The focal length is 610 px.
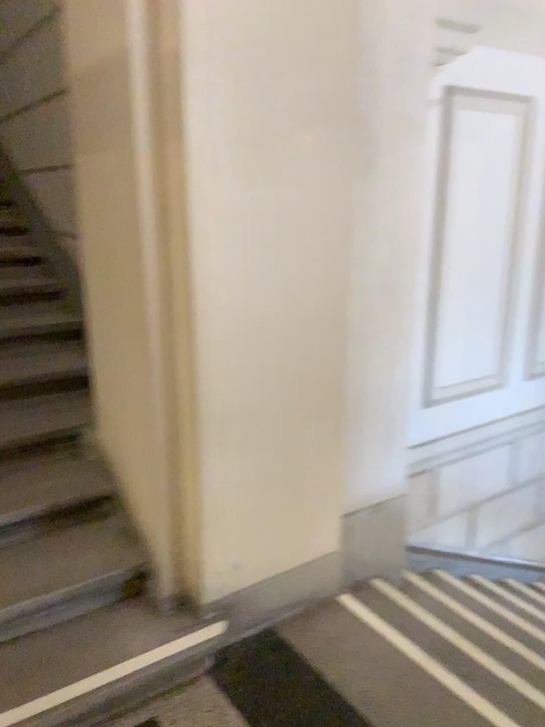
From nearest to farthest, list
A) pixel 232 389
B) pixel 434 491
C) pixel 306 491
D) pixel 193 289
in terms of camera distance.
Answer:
1. pixel 193 289
2. pixel 232 389
3. pixel 306 491
4. pixel 434 491

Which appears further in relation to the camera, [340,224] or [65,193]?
[65,193]

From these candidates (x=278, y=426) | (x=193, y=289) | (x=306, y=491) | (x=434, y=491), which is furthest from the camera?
(x=434, y=491)

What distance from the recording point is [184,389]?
1.74m

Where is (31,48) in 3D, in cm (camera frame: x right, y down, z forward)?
(-125, -161, 313)

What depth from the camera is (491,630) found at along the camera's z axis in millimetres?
2477

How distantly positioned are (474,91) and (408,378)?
1.34 m

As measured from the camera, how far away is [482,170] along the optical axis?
2.92 m

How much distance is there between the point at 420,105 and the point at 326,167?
64cm

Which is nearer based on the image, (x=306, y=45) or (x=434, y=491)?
(x=306, y=45)

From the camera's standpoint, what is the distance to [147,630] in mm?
1876

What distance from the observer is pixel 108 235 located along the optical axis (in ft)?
6.04

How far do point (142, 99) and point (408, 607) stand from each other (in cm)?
207

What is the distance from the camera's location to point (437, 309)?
2.94m

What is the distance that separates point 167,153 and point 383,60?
0.96m

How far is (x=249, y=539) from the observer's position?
6.54 ft

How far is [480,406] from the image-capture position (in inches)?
130

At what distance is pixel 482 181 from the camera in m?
2.94

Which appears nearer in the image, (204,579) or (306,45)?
(306,45)

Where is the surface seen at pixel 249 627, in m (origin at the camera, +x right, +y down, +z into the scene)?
(-0.08, 0.90, 2.06)

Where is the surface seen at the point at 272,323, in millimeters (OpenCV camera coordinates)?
(-3, -115, 1853)

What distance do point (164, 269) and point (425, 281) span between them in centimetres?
154

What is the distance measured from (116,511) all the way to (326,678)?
929mm
